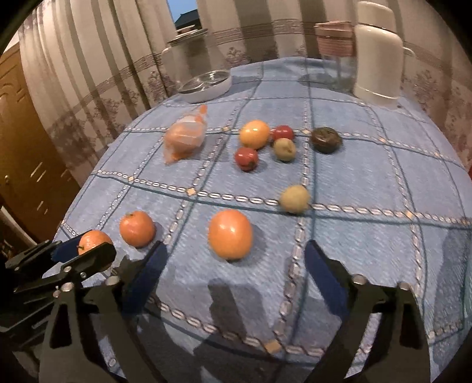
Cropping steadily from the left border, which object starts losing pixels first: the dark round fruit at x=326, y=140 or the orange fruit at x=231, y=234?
the orange fruit
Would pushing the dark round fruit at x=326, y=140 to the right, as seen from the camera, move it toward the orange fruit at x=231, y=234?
no
